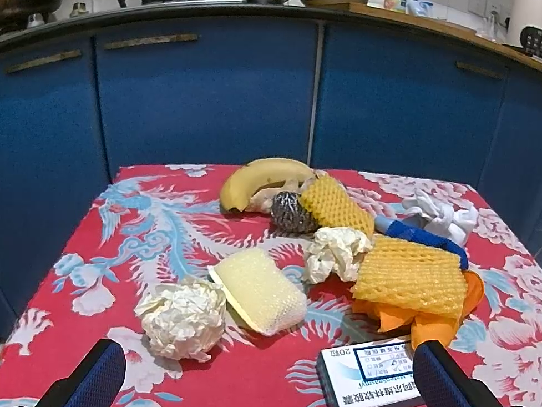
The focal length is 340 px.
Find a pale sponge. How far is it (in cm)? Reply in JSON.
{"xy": [268, 303], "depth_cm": 25.1}
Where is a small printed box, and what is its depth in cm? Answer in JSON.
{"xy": [367, 381], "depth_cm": 19.9}
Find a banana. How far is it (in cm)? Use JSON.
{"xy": [274, 170], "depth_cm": 43.2}
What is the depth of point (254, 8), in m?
0.45
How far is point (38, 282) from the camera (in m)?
0.68
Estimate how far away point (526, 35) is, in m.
0.64
